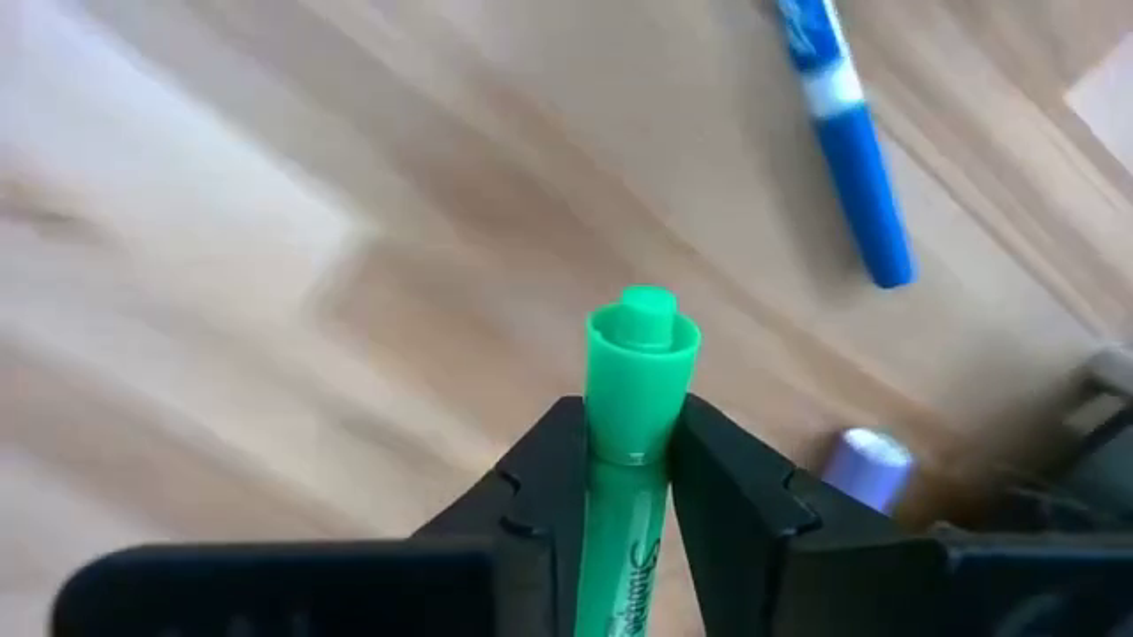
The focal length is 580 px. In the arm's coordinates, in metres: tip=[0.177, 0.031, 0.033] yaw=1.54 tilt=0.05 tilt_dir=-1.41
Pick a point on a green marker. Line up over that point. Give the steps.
Green marker: pixel (636, 379)
Where the gripper would land: (630, 415)
Offset right in the picture: about -0.001 m
Offset up in the picture: about 0.018 m
Picture right, in the arm's axes = (cos(yaw), sin(yaw)) = (cos(1.54), sin(1.54)) = (0.031, 1.000)
Picture up, in the arm's axes = (-sin(yaw), cos(yaw)) = (-1.000, 0.031)
Move = offset right * picture right + offset up * picture up = -0.001 * (0.031, 1.000) + 0.018 * (-1.000, 0.031) = (-0.018, 0.000) m
New position = tip + move = (0.177, 0.031) + (-0.018, 0.000) = (0.159, 0.031) m
Length of the move = sqrt((-0.018)^2 + 0.000^2) = 0.018 m
Lined up to begin with (within 0.02 m)? 0.018 < 0.02, so yes
